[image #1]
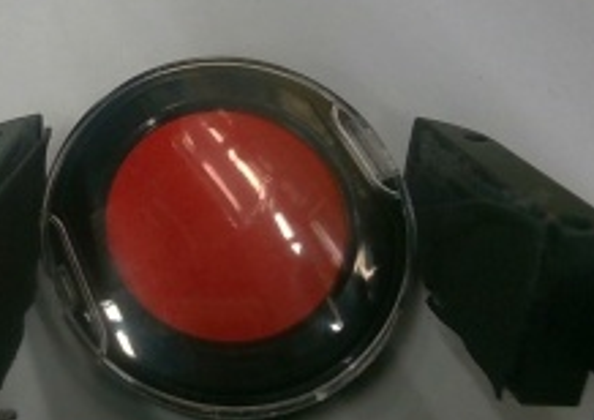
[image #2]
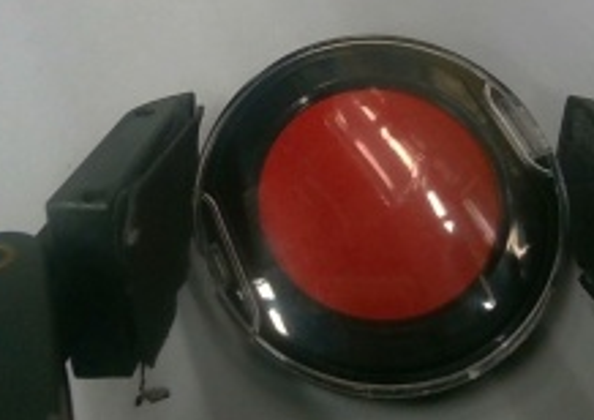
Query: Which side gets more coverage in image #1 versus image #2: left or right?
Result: Right
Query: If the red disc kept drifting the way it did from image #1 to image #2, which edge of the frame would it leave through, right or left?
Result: Right
